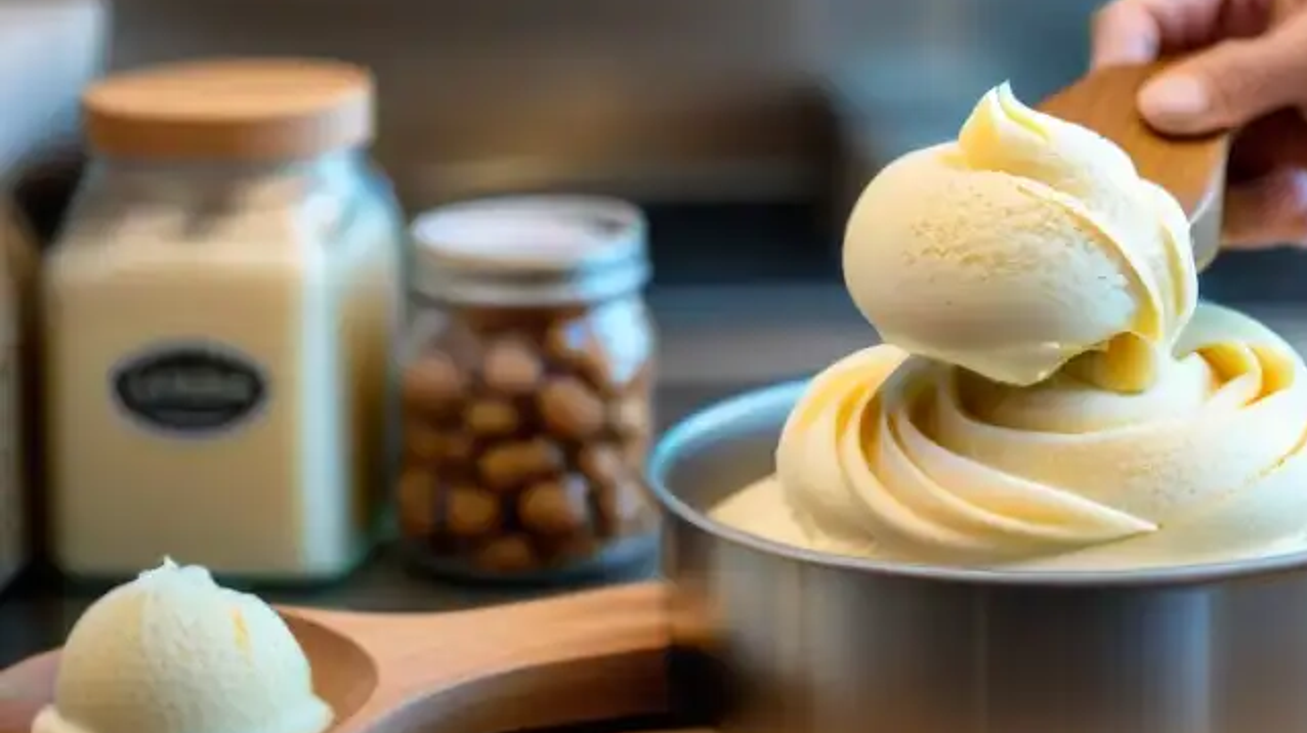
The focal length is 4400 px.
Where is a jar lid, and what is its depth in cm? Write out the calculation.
Location: (230, 111)
Opposite edges: (82, 117), (371, 105)
Apparent size = sqrt((371 - 82)^2 + (117 - 105)^2) = 289 px
Actual size: about 8.0 cm
Distance from the camera = focal length * actual size / apparent size = 4400 * 8.0 / 289 = 121.8 cm
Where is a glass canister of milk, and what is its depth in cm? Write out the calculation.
Location: (222, 324)
Opposite edges: (203, 564), (250, 60)
Apparent size = sqrt((250 - 203)^2 + (564 - 60)^2) = 506 px
Actual size: about 13.8 cm
Distance from the camera = focal length * actual size / apparent size = 4400 * 13.8 / 506 = 120.0 cm
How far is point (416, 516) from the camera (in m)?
1.22
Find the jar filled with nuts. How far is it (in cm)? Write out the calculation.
Location: (527, 390)
Opposite edges: (519, 578), (535, 201)
Apparent size = sqrt((535 - 519)^2 + (578 - 201)^2) = 377 px
Actual size: about 10.4 cm
Distance from the camera = focal length * actual size / apparent size = 4400 * 10.4 / 377 = 121.4 cm
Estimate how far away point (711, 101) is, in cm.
152.5
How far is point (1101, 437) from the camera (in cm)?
102.8
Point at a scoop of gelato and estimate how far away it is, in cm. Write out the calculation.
Location: (1023, 250)
Opposite edges: (851, 222), (1195, 285)
Apparent size = sqrt((1195 - 851)^2 + (285 - 222)^2) = 350 px
Actual size: about 8.2 cm
Distance from the camera = focal length * actual size / apparent size = 4400 * 8.2 / 350 = 103.1 cm
